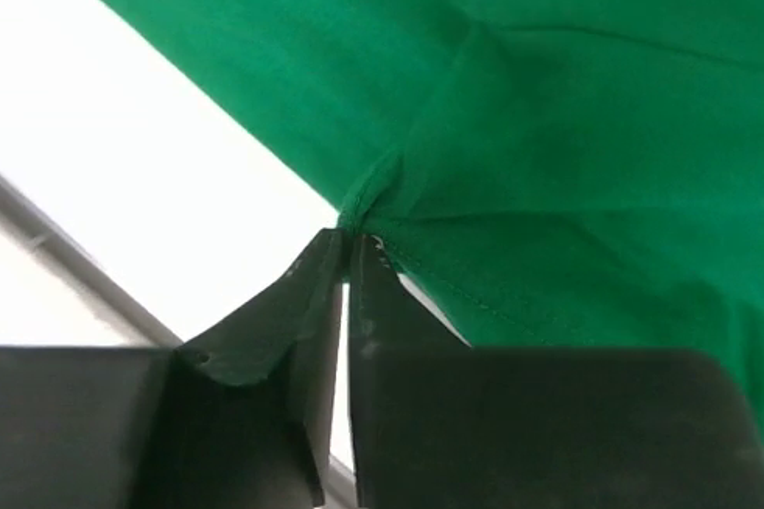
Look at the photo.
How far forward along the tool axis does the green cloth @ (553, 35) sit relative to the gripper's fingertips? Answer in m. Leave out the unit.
0.033
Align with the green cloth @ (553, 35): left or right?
right
